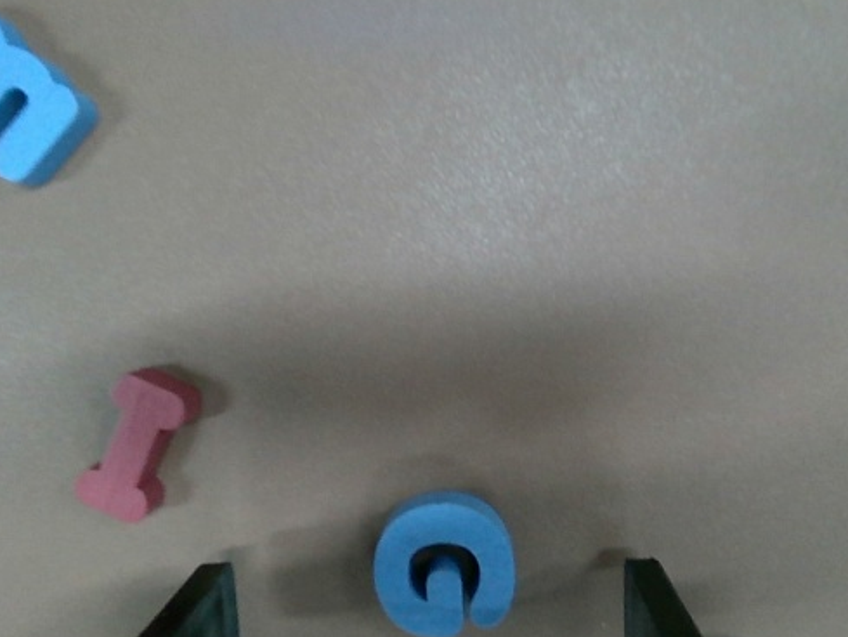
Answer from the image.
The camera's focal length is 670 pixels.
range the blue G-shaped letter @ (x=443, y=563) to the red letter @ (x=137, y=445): 7 cm
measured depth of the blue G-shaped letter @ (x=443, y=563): 15 cm
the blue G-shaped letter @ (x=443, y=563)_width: 3 cm
